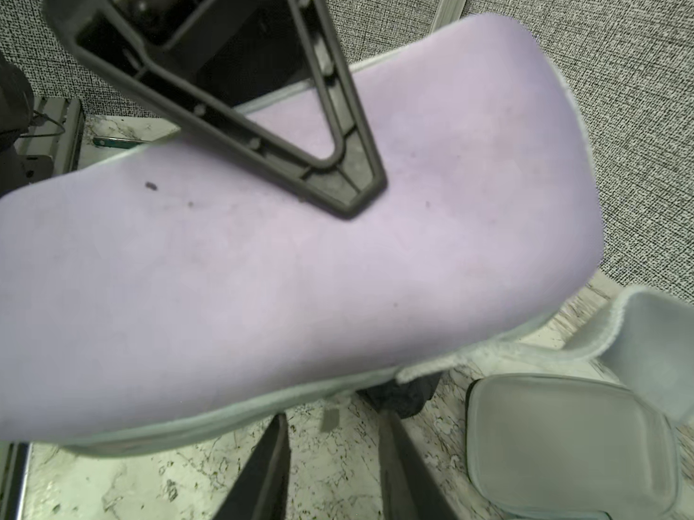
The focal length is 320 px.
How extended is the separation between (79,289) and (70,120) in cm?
58.4

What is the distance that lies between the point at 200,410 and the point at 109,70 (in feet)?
0.276

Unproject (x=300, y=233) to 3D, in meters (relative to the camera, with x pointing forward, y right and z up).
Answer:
(0.082, -0.012, 0.007)

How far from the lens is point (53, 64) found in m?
0.492

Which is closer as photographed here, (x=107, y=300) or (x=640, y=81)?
(x=107, y=300)

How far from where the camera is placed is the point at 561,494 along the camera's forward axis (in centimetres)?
25.8

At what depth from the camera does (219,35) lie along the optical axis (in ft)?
0.286

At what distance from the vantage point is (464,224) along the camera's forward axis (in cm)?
8.1

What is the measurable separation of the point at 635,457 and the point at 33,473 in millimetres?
464

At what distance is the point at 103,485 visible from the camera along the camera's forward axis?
7.34 inches

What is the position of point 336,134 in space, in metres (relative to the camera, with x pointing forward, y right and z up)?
(0.083, -0.003, 0.031)

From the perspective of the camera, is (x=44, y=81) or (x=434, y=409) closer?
(x=434, y=409)

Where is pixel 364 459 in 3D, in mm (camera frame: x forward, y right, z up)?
(237, 12, -137)

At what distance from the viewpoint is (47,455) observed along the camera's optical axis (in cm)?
19.0

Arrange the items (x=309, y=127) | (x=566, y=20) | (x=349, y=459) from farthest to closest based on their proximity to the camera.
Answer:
1. (x=566, y=20)
2. (x=349, y=459)
3. (x=309, y=127)

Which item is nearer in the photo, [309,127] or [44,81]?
[309,127]

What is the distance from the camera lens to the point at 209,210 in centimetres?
8.5

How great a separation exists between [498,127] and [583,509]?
0.304 metres

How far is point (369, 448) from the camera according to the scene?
24.3 centimetres

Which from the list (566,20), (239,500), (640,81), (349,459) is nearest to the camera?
(239,500)

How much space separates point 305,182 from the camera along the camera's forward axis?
3.30 inches

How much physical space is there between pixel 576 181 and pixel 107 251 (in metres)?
0.125

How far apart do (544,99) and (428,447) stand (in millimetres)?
247
